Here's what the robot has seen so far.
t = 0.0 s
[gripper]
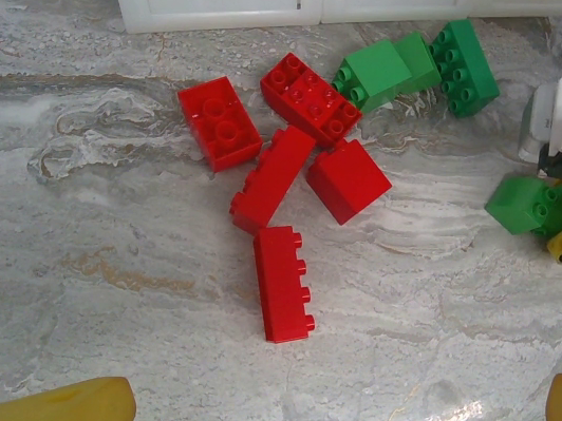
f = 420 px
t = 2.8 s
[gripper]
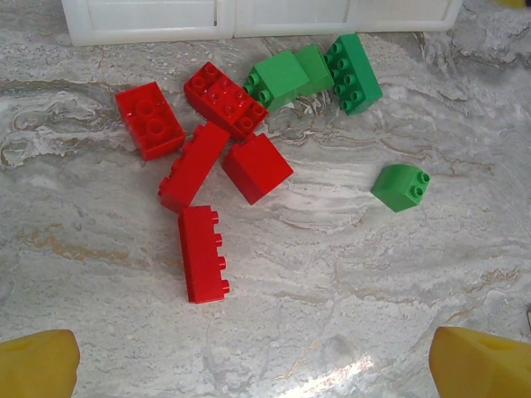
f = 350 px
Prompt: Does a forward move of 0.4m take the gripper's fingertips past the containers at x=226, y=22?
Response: Yes.

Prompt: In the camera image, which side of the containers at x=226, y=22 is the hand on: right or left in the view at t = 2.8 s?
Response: Right.

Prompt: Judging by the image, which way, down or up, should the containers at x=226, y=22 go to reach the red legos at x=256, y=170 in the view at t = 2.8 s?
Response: Down.

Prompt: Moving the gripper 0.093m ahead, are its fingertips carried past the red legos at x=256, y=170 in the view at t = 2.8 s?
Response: No.

